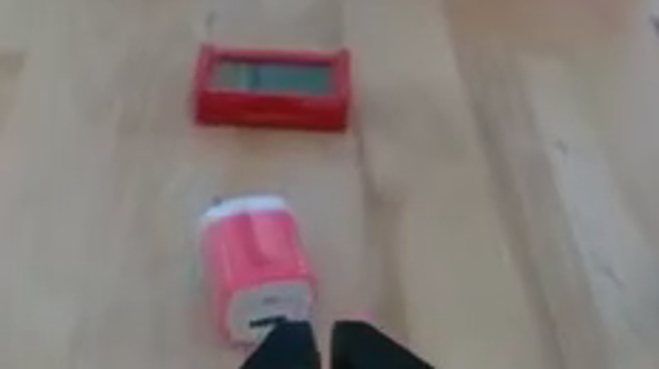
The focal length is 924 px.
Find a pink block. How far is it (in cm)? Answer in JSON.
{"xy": [256, 271], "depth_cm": 26.5}
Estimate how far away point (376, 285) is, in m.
0.297
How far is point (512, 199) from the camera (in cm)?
32.7
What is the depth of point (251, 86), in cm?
35.9
